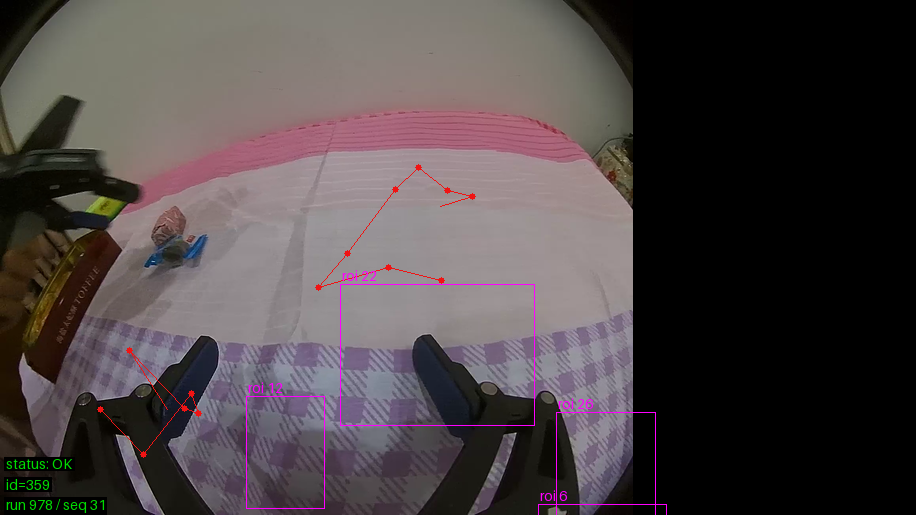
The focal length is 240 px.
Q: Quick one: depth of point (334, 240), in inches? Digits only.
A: 7.0
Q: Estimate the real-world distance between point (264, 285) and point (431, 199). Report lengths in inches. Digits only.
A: 6.0
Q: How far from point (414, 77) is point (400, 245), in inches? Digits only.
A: 13.8
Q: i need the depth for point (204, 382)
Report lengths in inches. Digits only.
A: 3.6
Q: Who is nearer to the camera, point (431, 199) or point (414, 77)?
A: point (431, 199)
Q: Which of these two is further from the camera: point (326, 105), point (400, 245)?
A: point (326, 105)
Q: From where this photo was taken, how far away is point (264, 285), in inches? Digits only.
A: 6.6
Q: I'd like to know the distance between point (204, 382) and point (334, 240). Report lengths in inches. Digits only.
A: 5.1
